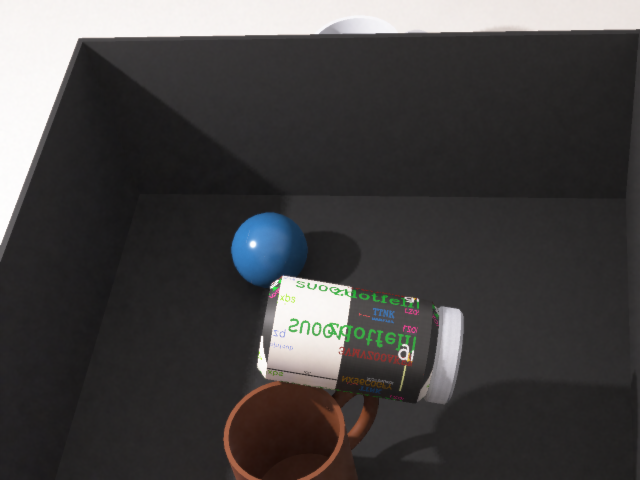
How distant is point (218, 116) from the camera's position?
0.933 m

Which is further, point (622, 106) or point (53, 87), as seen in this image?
point (53, 87)

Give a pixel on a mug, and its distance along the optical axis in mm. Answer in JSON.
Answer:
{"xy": [294, 434], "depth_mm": 816}

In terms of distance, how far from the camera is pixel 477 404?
0.846 m

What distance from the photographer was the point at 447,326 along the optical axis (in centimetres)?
73.7

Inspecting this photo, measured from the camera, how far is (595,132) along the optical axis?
0.893 metres

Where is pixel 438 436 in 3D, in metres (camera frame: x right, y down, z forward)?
(0.081, 0.134, 0.834)

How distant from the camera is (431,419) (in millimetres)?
844

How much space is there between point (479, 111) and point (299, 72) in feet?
0.438

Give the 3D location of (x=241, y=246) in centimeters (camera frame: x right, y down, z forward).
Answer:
(-5.8, 0.5, 90.3)

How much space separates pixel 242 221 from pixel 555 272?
0.823 ft

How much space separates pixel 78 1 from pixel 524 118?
51.2cm

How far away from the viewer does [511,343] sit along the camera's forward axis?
2.868 ft

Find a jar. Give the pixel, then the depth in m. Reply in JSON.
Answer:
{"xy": [360, 341], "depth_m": 0.727}

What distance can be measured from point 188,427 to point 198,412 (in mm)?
13

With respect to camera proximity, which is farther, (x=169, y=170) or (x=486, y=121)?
(x=169, y=170)

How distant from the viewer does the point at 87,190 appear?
90.5 centimetres

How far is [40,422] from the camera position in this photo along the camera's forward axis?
0.829 meters

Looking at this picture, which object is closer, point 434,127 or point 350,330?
point 350,330
